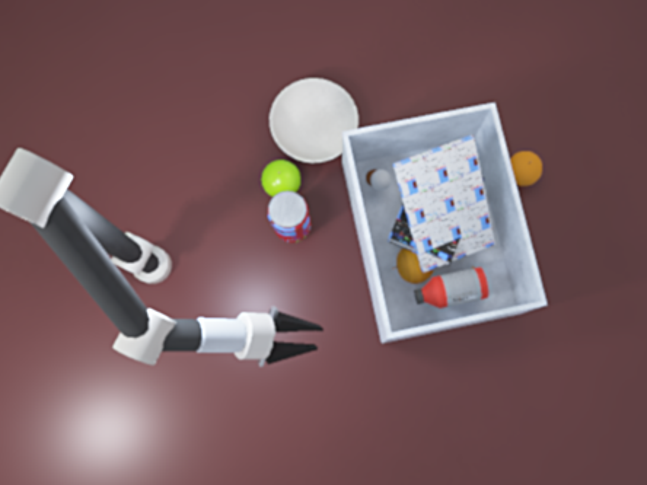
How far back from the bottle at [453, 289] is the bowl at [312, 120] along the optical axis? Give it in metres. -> 0.18
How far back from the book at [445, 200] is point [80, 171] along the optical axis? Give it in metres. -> 0.20
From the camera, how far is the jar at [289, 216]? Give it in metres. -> 1.22
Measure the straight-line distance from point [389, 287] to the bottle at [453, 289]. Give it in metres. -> 0.16
